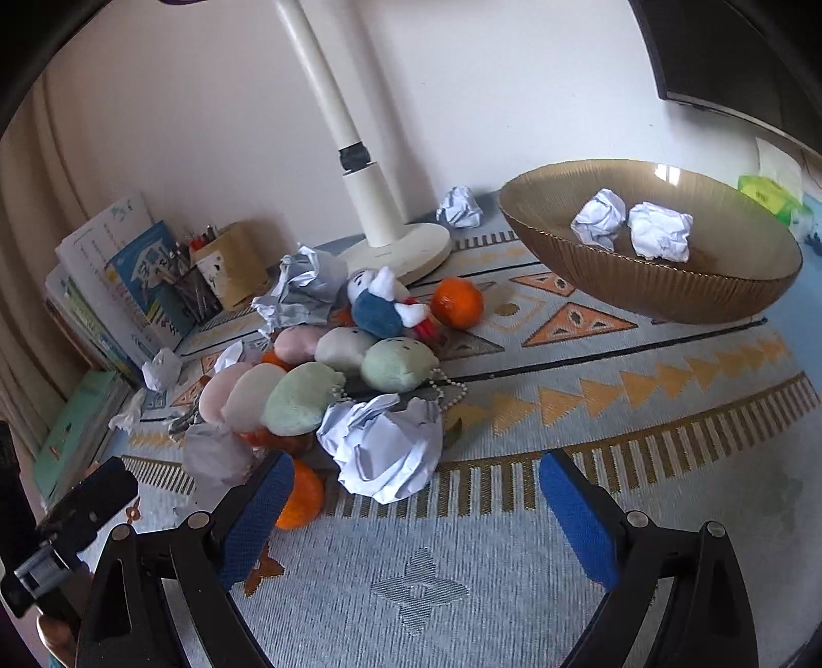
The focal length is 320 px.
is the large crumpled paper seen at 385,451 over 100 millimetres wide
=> No
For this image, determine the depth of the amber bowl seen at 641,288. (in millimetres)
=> 131 millimetres
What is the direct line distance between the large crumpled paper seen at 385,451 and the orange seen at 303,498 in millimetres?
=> 57 millimetres
